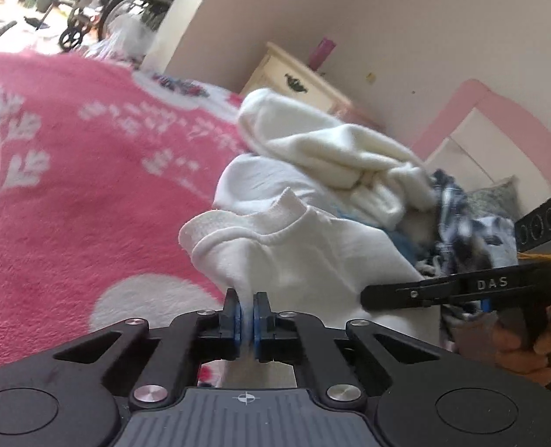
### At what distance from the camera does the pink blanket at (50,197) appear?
0.190 m

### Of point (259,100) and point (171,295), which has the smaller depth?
Point (171,295)

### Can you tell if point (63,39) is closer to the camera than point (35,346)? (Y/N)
N

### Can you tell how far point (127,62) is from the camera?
1.342 m

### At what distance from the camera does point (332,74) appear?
1.636 m

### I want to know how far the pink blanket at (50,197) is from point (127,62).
1.495 m

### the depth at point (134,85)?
0.373 m

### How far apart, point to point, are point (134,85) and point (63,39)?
1.666 m

